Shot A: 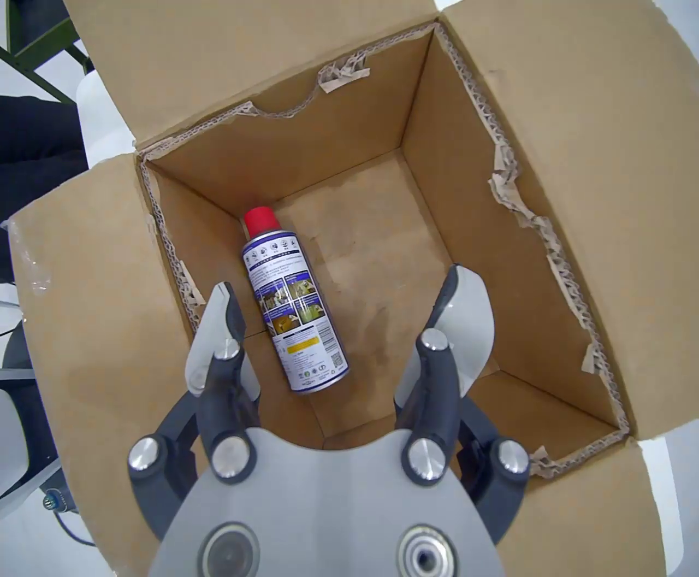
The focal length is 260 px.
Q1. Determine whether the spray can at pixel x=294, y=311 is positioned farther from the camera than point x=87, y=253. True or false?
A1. true

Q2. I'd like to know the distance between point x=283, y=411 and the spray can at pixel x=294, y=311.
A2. 8.9 centimeters

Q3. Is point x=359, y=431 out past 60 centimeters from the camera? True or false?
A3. false

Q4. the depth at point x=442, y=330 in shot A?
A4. 9.3 centimeters

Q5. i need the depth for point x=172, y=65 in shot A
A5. 15.7 centimeters

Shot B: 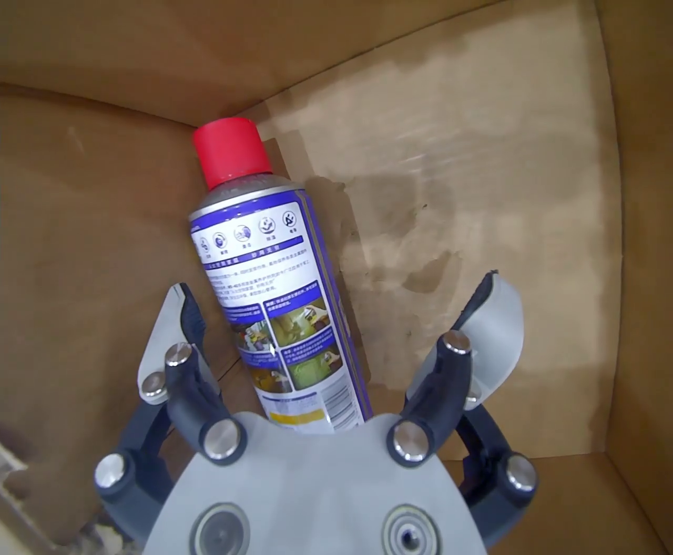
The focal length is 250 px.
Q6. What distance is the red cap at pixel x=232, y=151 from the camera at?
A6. 11.4 centimeters

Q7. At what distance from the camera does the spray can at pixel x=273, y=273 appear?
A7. 11.1 centimeters

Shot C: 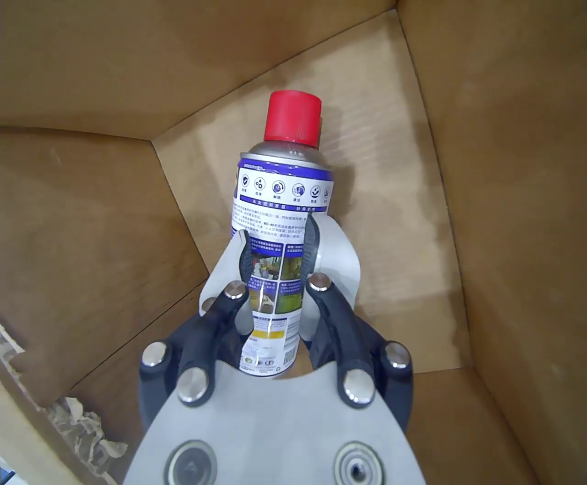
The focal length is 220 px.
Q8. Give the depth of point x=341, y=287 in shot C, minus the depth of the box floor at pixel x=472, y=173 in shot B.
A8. -3.5 centimeters

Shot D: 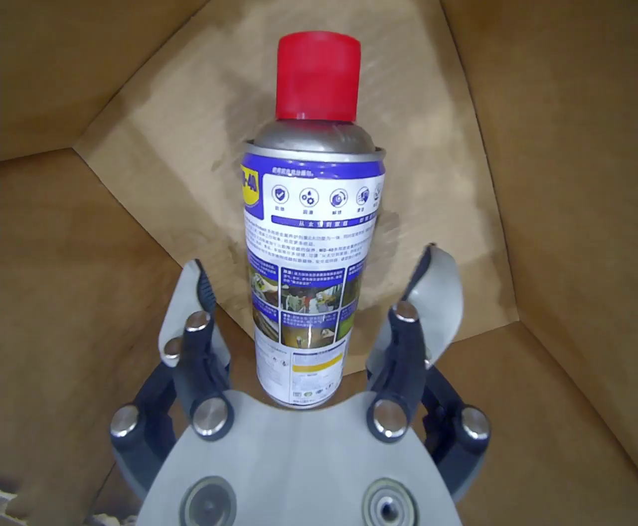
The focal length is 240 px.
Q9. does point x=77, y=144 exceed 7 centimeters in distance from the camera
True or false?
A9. true

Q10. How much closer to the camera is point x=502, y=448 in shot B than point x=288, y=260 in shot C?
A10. 4.9 centimeters

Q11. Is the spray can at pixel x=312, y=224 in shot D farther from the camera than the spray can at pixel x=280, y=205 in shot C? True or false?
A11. false

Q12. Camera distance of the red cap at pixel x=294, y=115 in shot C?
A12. 11.3 centimeters

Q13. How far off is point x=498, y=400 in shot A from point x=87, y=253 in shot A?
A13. 34.9 centimeters

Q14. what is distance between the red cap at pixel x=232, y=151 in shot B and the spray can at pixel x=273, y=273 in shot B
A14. 5.9 centimeters

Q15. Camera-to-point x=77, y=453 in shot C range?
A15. 9.5 centimeters

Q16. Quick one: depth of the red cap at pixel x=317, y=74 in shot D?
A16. 7.6 centimeters

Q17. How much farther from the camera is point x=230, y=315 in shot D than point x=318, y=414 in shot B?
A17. 8.2 centimeters

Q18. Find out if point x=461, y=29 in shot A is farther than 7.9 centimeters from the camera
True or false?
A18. true

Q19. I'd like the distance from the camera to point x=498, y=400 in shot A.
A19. 23.5 centimeters

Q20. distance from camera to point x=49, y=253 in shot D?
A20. 11.1 centimeters

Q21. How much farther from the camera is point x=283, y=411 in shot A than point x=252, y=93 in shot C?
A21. 6.3 centimeters

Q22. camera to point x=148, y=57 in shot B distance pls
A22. 8.4 centimeters

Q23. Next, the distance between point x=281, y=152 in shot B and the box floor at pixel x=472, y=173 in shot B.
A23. 11.1 centimeters

